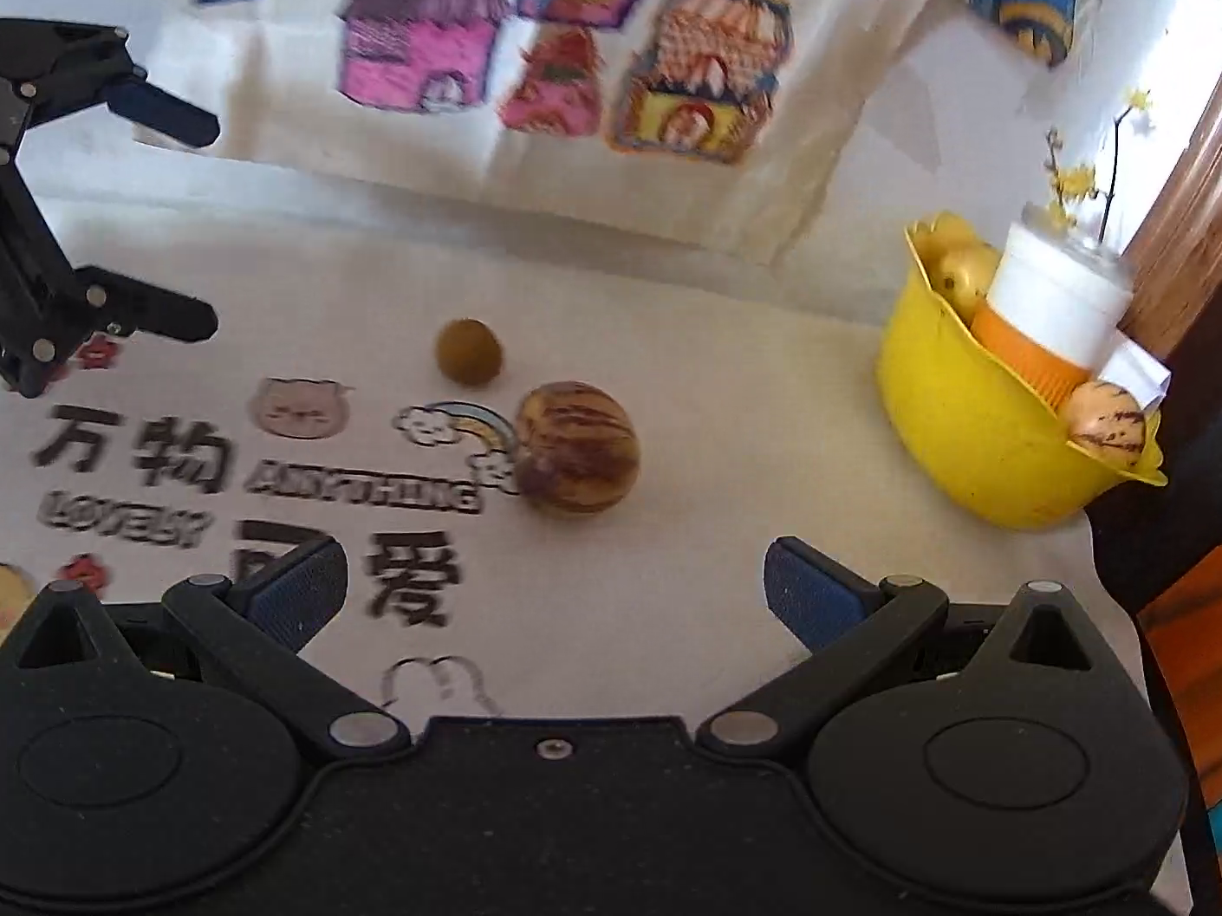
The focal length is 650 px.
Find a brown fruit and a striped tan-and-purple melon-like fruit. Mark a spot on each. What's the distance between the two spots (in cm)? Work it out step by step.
Brown fruit: pixel (468, 350), depth ≈ 27.1 cm
Striped tan-and-purple melon-like fruit: pixel (579, 445), depth ≈ 21.9 cm
Gap across the image ≈ 5.7 cm
Depth gap = 27.1 - 21.9 = 5.2 cm
Total distance = √(gap across the image² + depth gap²) = √(5.7² + 5.2²) = 7.7 cm
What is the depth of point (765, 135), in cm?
31.4
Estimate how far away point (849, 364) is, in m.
0.38
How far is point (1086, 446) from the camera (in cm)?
22.8
